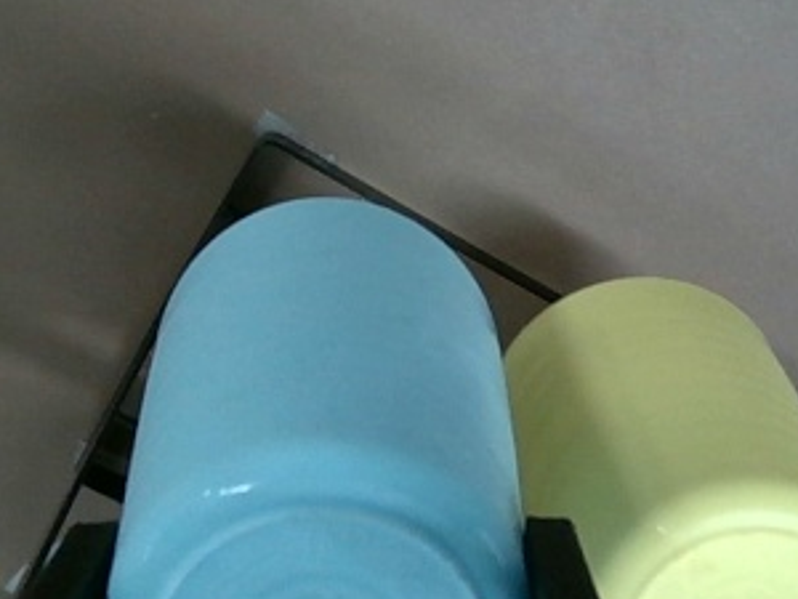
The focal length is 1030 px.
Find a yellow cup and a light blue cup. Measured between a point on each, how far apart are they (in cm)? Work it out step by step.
Yellow cup: pixel (700, 485), depth ≈ 19.5 cm
Light blue cup: pixel (315, 539), depth ≈ 13.0 cm
Offset across the image ≈ 7.0 cm
Depth offset = 19.5 - 13.0 = 6.5 cm
Straight-line distance = √(offset across the image² + depth offset²) = √(7.0² + 6.5²) = 9.6 cm
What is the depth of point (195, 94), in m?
0.32
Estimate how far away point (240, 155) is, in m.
0.32
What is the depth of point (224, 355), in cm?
15.8
